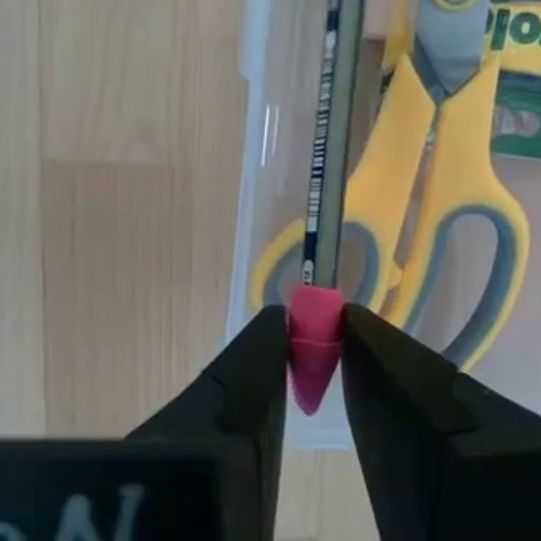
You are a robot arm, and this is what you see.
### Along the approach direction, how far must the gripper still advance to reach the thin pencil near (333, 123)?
0.6 cm

